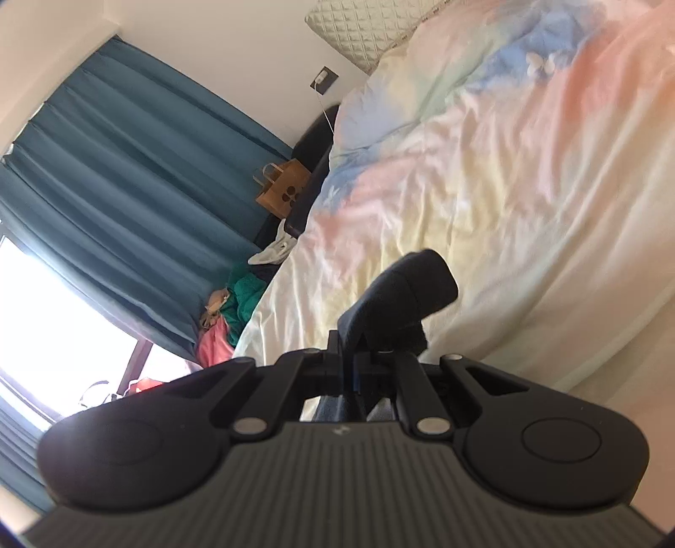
<question>Camera-to-spot at pixel x=462, y=321 range? (Unit: cm)</question>
<answer>~28.5 cm</answer>
<question>Estimate the distance between the camera and the spot at pixel x=319, y=200. (Unit: cm)</question>
<answer>~87.0 cm</answer>
<question>I want the one farther from the camera, the spot at pixel x=575, y=201 or the spot at pixel x=165, y=169.</question>
<answer>the spot at pixel x=165, y=169</answer>
<question>Looking at this photo, what's the depth of the spot at pixel x=512, y=236? (Unit: cm)</question>
<answer>~27.0 cm</answer>
<question>Distance from the spot at pixel x=462, y=321 to the spot at pixel x=512, y=236? (Unit: cm)</question>
<answer>~9.5 cm</answer>
<question>How far back from the lens is the spot at pixel x=96, y=174? (Unit: cm)</question>
<answer>~133.3 cm</answer>
<question>Find the distance between the spot at pixel x=96, y=174 and the spot at pixel x=165, y=169. (Unit: cm)</question>
<answer>~43.8 cm</answer>
